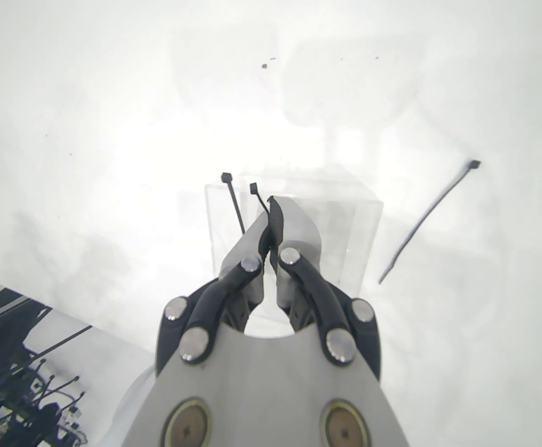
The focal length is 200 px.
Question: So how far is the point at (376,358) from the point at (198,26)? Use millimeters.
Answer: About 187 millimeters

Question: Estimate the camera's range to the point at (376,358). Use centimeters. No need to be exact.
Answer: About 6 centimeters

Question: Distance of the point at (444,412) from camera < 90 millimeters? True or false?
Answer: False

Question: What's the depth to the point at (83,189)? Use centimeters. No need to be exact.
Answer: About 19 centimeters

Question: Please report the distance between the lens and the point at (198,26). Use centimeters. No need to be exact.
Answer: About 11 centimeters

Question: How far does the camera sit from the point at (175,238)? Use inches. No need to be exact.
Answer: About 7 inches

